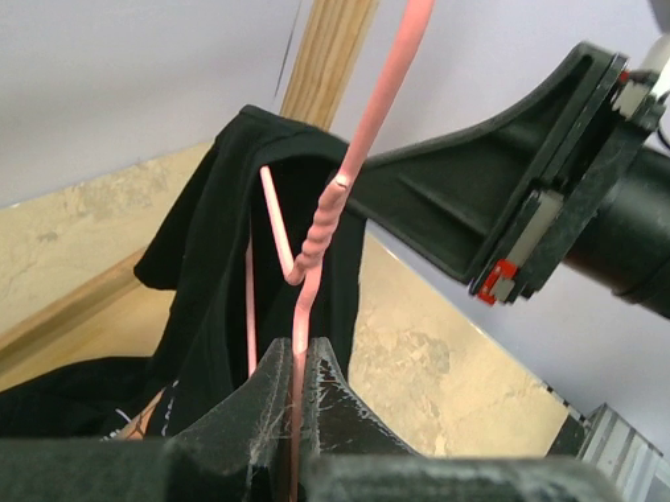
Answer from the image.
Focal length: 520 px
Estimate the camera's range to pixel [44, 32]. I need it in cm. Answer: 55.6
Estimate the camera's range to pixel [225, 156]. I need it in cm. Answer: 26.5
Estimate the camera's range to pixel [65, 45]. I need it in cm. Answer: 58.2
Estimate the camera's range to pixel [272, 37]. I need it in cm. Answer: 83.3
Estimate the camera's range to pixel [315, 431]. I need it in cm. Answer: 8.0
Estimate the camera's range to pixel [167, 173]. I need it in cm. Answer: 79.0
